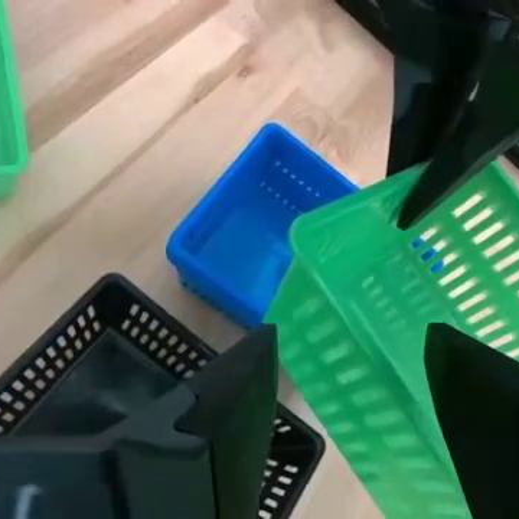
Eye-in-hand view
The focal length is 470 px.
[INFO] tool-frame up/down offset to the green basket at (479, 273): 20mm down
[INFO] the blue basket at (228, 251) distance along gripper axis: 210mm
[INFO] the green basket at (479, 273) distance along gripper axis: 92mm
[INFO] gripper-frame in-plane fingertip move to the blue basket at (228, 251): 61mm to the left / 51mm down
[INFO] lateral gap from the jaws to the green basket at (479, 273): 67mm to the right
